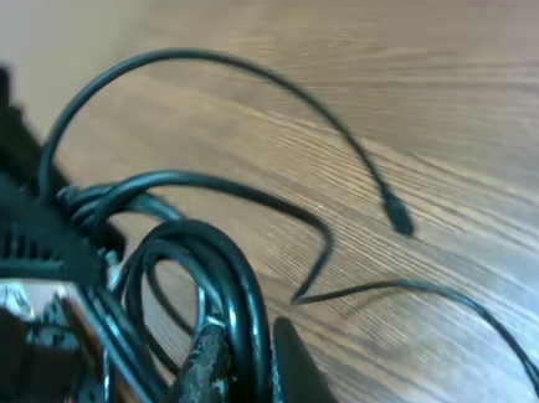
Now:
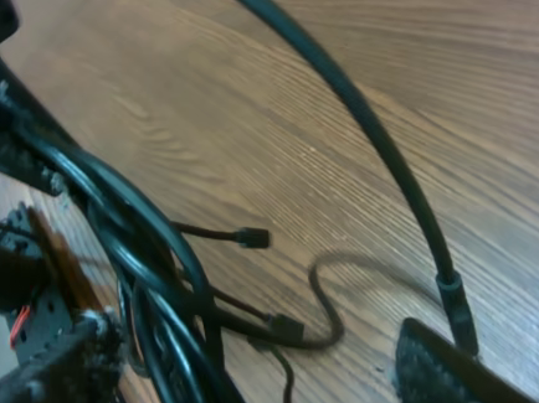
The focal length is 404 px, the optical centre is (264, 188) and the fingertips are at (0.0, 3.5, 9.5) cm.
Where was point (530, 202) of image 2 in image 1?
[537, 230]
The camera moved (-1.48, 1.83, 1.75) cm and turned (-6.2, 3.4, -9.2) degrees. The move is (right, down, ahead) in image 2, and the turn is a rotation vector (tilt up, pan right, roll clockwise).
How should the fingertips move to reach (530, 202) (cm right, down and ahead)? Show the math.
In image 1: (537, 230)
Lens distortion: small
Without the rotation = (537, 230) rotated by (6.2, -3.4, 9.2) degrees = (495, 225)
Parallax in x = 495 - 530 = -35 px
Pixels from centre = 495 - 264 = 231 px
Depth = (focal length · move right - pixels from centre · move ahead) / parallax = (404 · (-1.48) - 231 · 1.75) / (-35) = (-597.92 - 404.25) / (-35) = -1002.17 / (-35) = 28.6 cm
Right of the camera ≈ 19.1 cm
Down from the camera ≈ 1.0 cm
From the fingertips = (right, down, depth) - fingertips = (19.1, 1.0, 28.6) - (0.0, 3.5, 9.5) = (19.1, -2.5, 19.1) cm
Between the fingers? no
